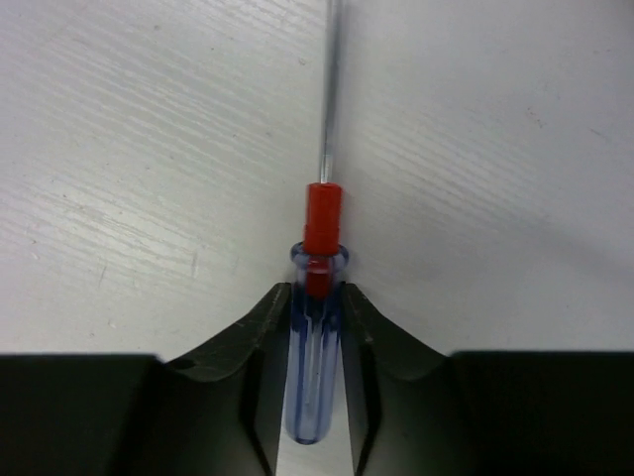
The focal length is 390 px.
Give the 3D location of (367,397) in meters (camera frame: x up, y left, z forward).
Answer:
(-0.029, -0.010, 0.071)

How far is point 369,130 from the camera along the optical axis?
132 millimetres

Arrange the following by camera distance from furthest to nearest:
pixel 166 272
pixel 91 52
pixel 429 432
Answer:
pixel 166 272
pixel 91 52
pixel 429 432

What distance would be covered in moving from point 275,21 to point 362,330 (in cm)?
9.8

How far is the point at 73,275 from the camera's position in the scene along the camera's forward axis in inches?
5.92

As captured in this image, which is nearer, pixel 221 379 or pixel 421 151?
pixel 221 379

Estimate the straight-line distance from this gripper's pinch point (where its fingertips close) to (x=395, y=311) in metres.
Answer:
0.033

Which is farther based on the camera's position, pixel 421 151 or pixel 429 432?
pixel 421 151

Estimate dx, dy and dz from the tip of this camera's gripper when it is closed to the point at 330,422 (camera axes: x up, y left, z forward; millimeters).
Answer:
(-56, -7, 10)

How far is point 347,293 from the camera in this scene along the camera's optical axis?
0.128m

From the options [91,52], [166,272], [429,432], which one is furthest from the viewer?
[166,272]

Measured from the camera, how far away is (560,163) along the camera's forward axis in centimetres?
13.3

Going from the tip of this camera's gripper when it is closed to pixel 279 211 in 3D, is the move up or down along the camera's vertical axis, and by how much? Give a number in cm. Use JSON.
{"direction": "up", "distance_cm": 3.0}

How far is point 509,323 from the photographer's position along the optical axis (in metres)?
0.151

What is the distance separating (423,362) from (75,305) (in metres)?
0.142

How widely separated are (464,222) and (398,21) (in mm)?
71

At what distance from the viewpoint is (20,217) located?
0.473 feet

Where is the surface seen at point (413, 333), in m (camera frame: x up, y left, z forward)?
(-0.038, -0.040, 0.154)

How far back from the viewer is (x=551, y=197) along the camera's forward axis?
0.137 m

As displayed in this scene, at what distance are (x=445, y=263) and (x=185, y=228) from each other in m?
0.097

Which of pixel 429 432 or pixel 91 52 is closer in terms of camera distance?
pixel 429 432

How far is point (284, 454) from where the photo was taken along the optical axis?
0.173 metres

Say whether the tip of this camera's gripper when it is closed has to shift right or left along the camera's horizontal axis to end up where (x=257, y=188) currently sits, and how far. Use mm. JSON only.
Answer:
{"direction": "left", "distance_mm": 20}

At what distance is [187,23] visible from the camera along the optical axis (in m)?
0.123

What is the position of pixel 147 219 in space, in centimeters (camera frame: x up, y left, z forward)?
(0.6, 6.1, 14.3)

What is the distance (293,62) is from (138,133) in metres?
0.058

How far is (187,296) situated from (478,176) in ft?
0.382
